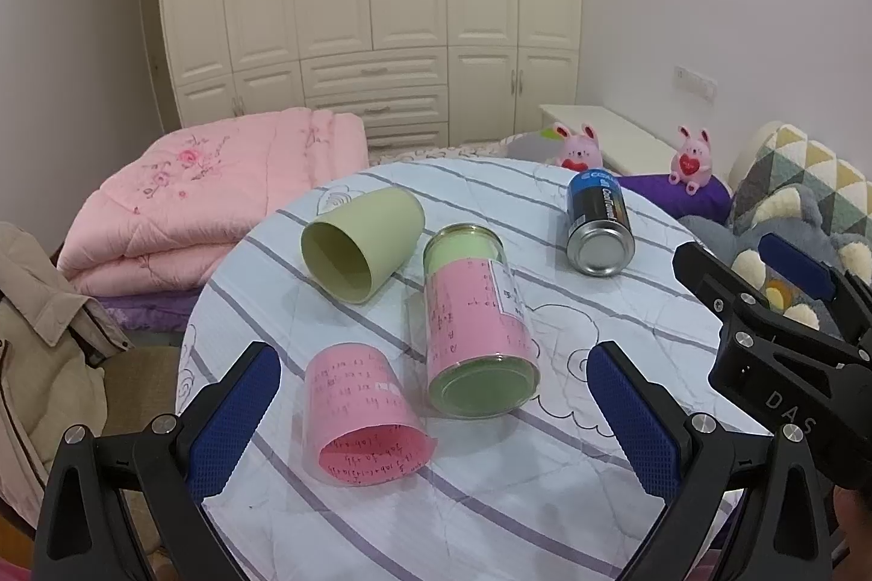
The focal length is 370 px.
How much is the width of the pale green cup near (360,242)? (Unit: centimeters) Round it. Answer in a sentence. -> The pale green cup near (360,242) is roughly 7 centimeters across.
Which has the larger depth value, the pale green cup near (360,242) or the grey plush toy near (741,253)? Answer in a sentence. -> Out of the pale green cup near (360,242) and the grey plush toy near (741,253), the one further from the camera is the grey plush toy.
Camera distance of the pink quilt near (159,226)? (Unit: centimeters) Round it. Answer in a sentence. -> From the lens, the pink quilt near (159,226) is about 72 centimeters away.
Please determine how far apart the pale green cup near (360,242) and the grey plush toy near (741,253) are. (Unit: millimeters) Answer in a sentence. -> A string stretched from the pale green cup near (360,242) to the grey plush toy near (741,253) would measure 793 millimeters.
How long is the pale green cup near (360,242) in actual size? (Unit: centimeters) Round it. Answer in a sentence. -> The overall length of the pale green cup near (360,242) works out to 12 centimeters.
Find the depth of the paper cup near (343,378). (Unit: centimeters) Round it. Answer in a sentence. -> Seen from the camera, the paper cup near (343,378) lies at a depth of 18 centimeters.
